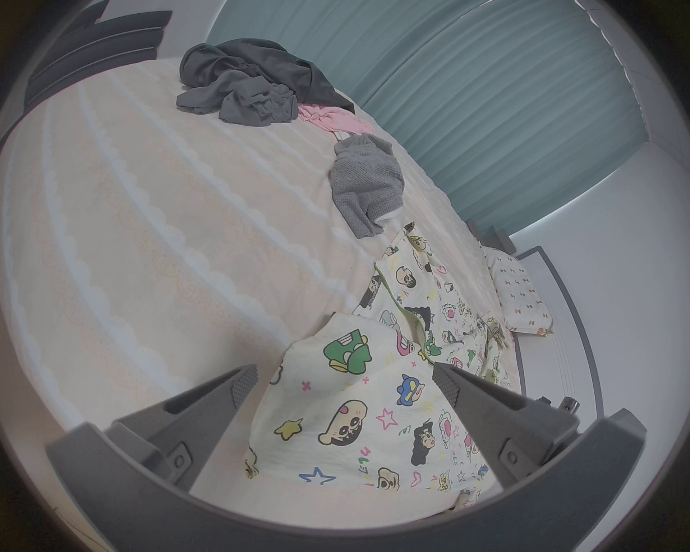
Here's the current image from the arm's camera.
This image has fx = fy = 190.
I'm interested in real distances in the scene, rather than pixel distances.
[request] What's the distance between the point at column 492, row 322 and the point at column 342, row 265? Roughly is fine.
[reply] 53 cm
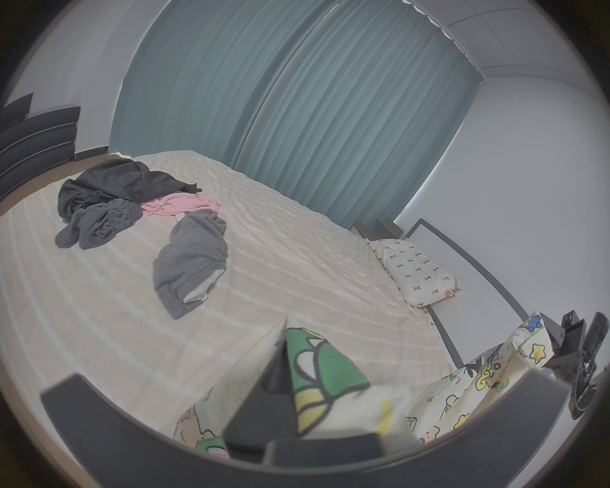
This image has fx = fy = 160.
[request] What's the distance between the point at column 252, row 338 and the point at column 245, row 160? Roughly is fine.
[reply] 142 cm
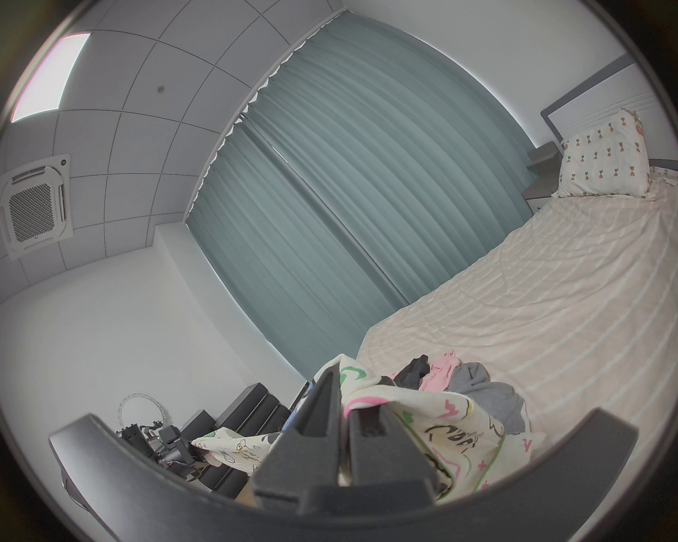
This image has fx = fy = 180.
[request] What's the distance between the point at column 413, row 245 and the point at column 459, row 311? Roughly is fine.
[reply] 72 cm
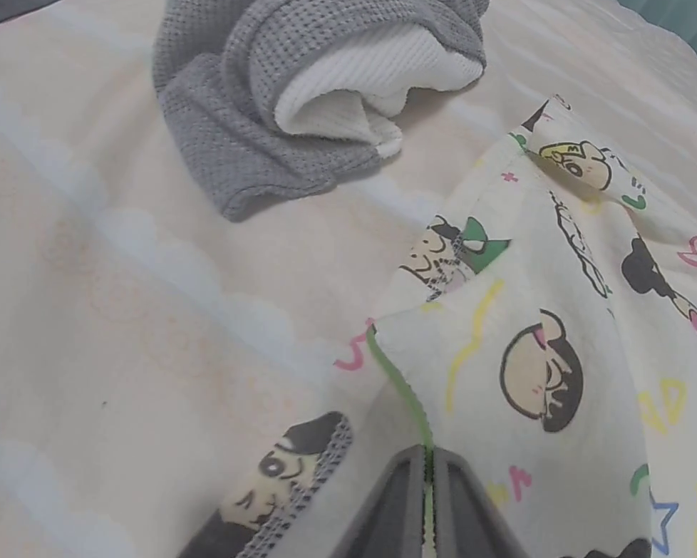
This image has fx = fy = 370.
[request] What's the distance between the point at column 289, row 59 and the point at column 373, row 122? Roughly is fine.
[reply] 5 cm
